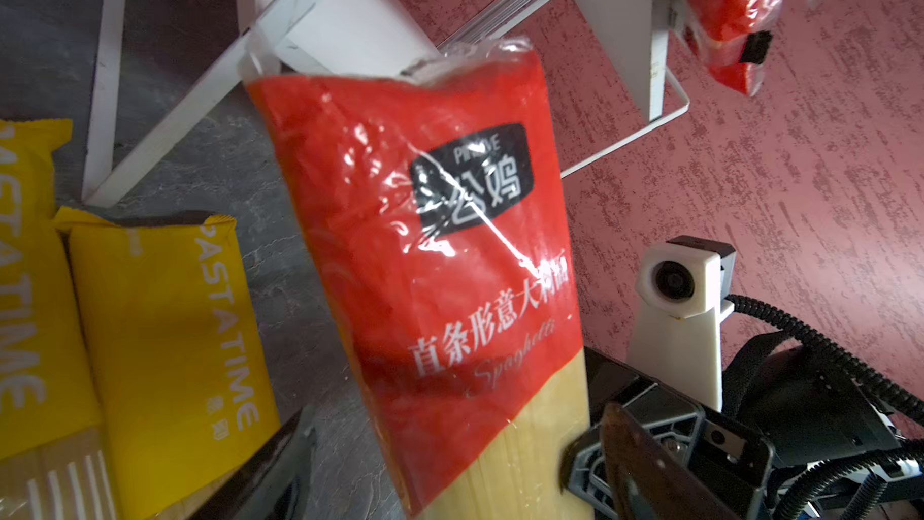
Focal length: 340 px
The ribbed black hose located at (802, 331), relative to the gripper: left side or right side?
a. right b. left
Answer:
a
What planar nudge makes the fingers point straight at the package located at (423, 171)?
a. left by 9 mm / down by 62 mm b. left by 9 mm / up by 62 mm
Answer:
b
How far in front of the end effector tip, along its axis, is the package located at (423, 171)?
Answer:
19 mm.
how far ahead of the gripper tips is the ribbed black hose located at (802, 331) along its axis
a. 524 mm b. 168 mm c. 95 mm d. 297 mm
Answer:
c
